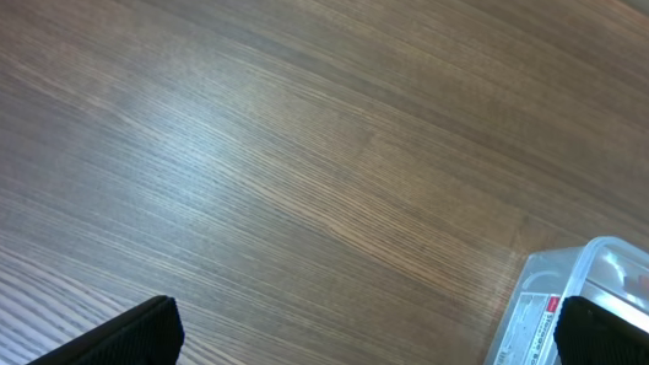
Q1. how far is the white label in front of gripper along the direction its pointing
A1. Approximately 14.7cm.

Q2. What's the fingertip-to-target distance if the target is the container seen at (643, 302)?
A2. Approximately 38.3cm.

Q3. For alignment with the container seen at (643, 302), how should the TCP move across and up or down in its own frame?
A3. Right: 25.4cm, down: 19.7cm.

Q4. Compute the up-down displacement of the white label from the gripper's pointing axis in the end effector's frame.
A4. Down: 16.4cm.

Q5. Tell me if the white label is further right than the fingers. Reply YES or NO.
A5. YES.

